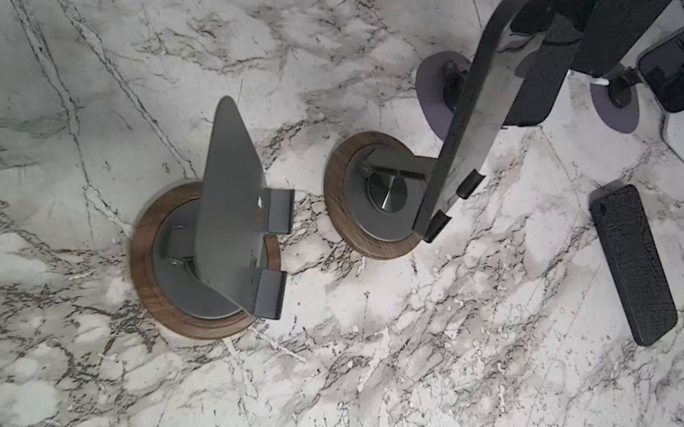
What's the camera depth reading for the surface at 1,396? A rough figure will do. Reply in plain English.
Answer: Roughly 22 cm.
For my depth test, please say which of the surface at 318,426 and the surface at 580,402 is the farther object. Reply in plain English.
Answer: The surface at 580,402 is deeper.
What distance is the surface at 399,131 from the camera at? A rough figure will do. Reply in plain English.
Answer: Maybe 39 cm.
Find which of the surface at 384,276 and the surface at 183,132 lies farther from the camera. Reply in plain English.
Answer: That would be the surface at 384,276.
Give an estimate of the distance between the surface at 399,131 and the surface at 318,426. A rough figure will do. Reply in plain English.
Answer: Roughly 22 cm.
